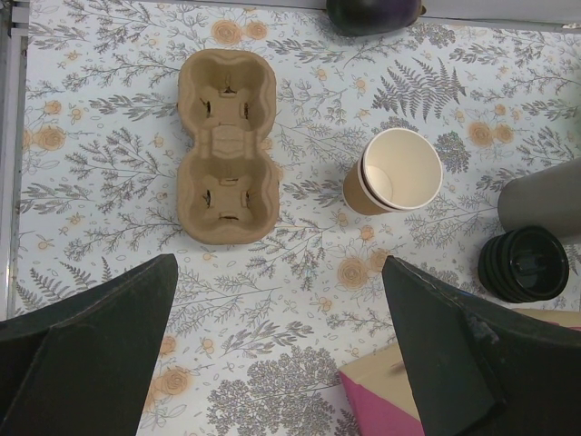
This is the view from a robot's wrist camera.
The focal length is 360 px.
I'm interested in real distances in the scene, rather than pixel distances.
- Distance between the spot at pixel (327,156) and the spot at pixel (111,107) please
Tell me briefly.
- Roughly 27.4 centimetres in a straight line.
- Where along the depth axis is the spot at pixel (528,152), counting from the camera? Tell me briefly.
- I'd estimate 52.9 centimetres.
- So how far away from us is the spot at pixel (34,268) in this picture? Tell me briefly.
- 38.1 centimetres or so.
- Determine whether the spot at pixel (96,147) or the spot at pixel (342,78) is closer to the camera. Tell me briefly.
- The spot at pixel (96,147) is nearer the lens.
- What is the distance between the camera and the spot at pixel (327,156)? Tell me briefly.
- Somewhere near 46.7 centimetres.
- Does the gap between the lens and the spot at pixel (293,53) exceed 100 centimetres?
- no
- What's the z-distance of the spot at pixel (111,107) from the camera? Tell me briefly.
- Somewhere near 42.7 centimetres.
